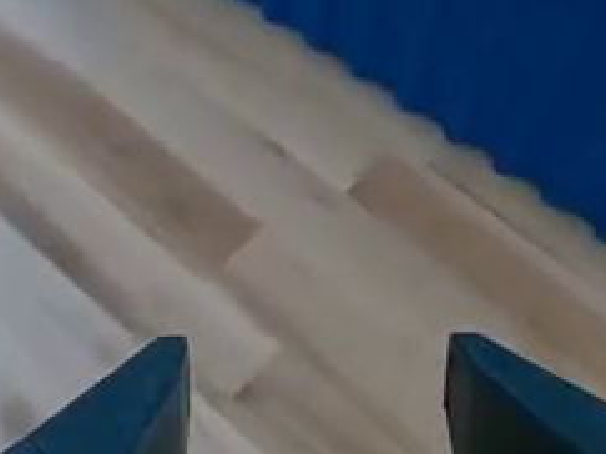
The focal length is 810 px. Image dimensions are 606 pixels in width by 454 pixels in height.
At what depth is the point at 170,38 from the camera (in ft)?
1.573

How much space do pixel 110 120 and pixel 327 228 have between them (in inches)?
5.38

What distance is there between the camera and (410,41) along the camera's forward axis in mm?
417

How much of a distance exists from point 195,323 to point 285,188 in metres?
0.091

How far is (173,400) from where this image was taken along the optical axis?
0.296 feet

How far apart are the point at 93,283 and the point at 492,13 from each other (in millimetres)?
228

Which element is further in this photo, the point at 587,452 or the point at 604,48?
the point at 604,48

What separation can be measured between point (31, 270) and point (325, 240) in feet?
0.498

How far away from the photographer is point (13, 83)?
45.5cm

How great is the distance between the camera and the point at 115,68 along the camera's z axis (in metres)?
0.466

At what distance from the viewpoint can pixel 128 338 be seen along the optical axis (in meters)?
0.389

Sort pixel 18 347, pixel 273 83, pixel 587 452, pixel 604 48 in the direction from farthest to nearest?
pixel 273 83 → pixel 18 347 → pixel 604 48 → pixel 587 452

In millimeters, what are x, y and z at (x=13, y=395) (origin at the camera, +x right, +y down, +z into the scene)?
(-137, 79, 370)

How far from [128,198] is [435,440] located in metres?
0.198

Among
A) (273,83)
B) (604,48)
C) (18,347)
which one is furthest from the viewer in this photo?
(273,83)

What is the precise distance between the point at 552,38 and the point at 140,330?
9.02 inches

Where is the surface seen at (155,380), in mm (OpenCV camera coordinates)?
(-16, 17, 88)

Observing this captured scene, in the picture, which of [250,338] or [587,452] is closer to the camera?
[587,452]

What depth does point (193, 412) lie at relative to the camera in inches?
14.76

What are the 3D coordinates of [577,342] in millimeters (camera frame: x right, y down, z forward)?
(135, 58, 410)

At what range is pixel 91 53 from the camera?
46.9cm

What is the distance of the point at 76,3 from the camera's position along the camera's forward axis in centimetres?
48.7
